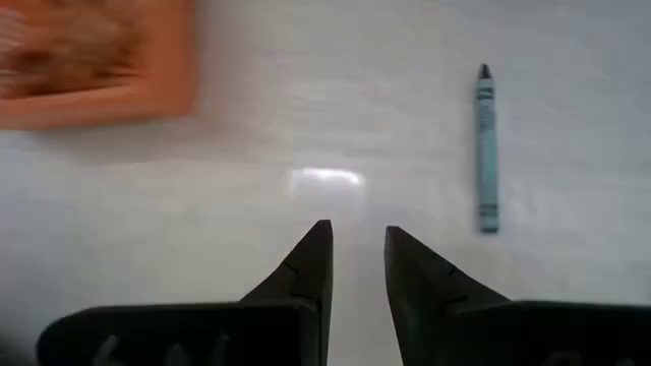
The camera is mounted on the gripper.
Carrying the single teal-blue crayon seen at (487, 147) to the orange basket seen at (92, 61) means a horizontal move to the left in the frame.
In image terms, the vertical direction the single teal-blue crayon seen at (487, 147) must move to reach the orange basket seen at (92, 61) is up.
